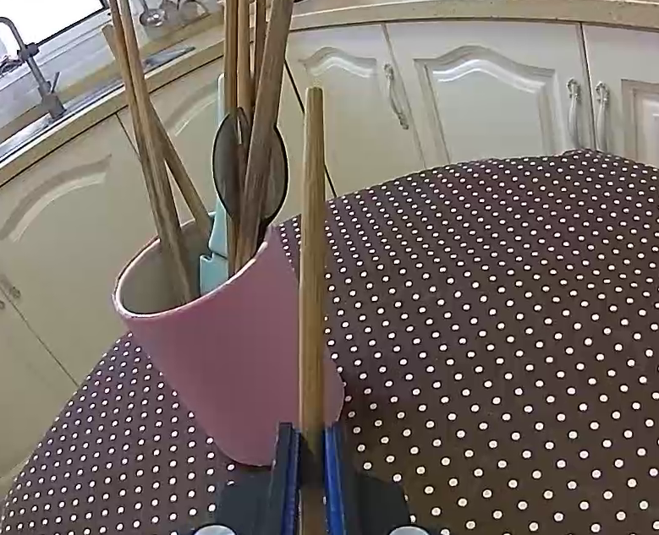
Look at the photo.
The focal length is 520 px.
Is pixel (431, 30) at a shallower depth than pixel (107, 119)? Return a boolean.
True
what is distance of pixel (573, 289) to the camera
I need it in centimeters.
Looks like 28.4 cm.
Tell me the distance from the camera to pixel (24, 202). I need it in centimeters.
I'd estimate 96.3 cm.
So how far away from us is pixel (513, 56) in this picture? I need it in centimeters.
Somewhere near 69.4 cm.
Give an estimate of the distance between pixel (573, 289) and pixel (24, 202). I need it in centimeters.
About 104.6 cm apart.
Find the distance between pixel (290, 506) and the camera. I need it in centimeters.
Looks like 8.7 cm.
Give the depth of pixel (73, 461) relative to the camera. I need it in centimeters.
30.0 cm from the camera.
